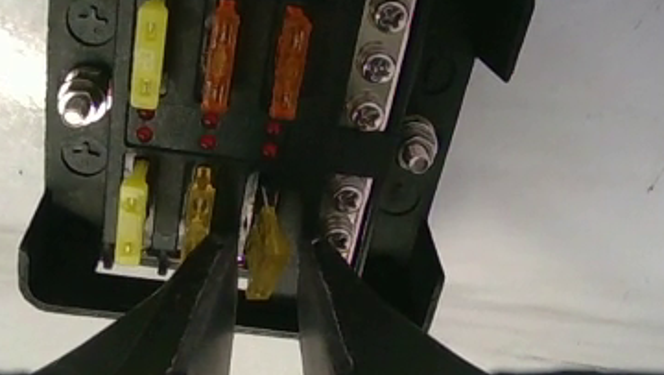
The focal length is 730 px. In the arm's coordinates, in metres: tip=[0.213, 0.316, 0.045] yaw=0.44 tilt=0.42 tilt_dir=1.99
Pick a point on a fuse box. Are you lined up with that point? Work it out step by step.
Fuse box: pixel (260, 63)
Going straight down, the gripper lands at: (252, 253)
Gap right in the image ≈ 0.002 m
Gap up in the image ≈ 0.040 m
Image right, in the arm's axes = (cos(yaw), sin(yaw)) = (cos(0.44), sin(0.44)) = (0.905, 0.426)
Image up, in the arm's axes = (-sin(yaw), cos(yaw)) = (-0.426, 0.905)
Move = gap right × image right + gap up × image up = 0.002 × (0.905, 0.426) + 0.040 × (-0.426, 0.905) = (-0.015, 0.037) m
Target = tip + move = (0.213, 0.316) + (-0.015, 0.037) = (0.198, 0.353) m
Length of the move = √((-0.015)² + 0.037²) = 0.040 m
Lined up (within 0.02 m)? 0.040 ≥ 0.02, so no
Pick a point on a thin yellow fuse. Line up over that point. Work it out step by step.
Thin yellow fuse: pixel (154, 12)
Going straight down, the gripper lands at: (252, 253)
Gap right in the image ≈ -0.016 m
Gap up in the image ≈ 0.051 m
Image right, in the arm's axes = (cos(yaw), sin(yaw)) = (cos(0.44), sin(0.44)) = (0.905, 0.426)
Image up, in the arm's axes = (-sin(yaw), cos(yaw)) = (-0.426, 0.905)
Move = gap right × image right + gap up × image up = -0.016 × (0.905, 0.426) + 0.051 × (-0.426, 0.905) = (-0.036, 0.039) m
Target = tip + move = (0.213, 0.316) + (-0.036, 0.039) = (0.177, 0.355) m
Length of the move = √((-0.036)² + 0.039²) = 0.053 m
Lined up already (within 0.02 m)? 0.053 ≥ 0.02, so no
